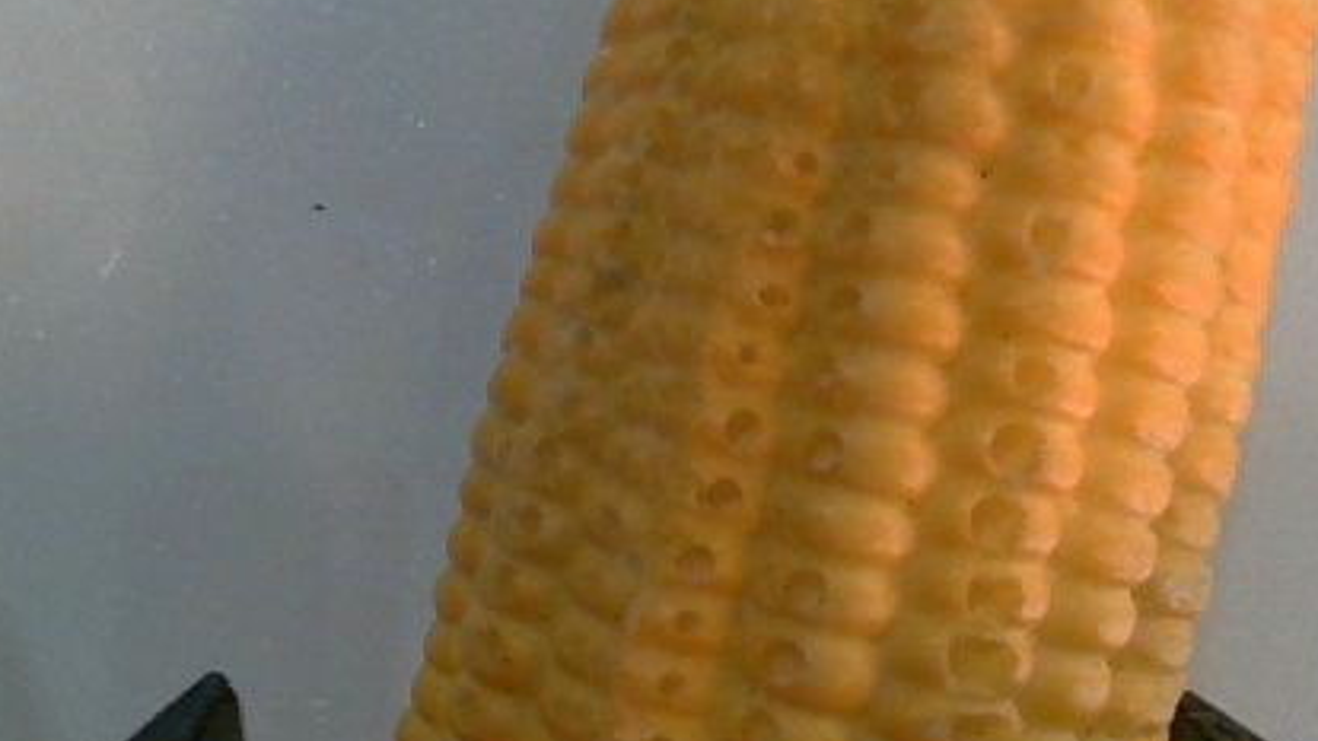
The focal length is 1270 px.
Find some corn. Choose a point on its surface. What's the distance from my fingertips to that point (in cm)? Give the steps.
Where the fingertips would meet: at (689, 732), depth ≈ 10.0 cm
Corn: at (784, 733), depth ≈ 6.8 cm
Forward = object depth − fingertip depth = 6.8 − 10.0 = -3.2 cm
Right of the fingertips ≈ 0.3 cm
Down from the fingertips ≈ -0.7 cm
Straight-line distance = √(forward² + right² + down²) = √((-3.2)² + 0.3² + (-0.7)²) = 3.3 cm
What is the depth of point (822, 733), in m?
0.068
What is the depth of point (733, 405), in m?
0.070
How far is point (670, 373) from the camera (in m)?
0.072
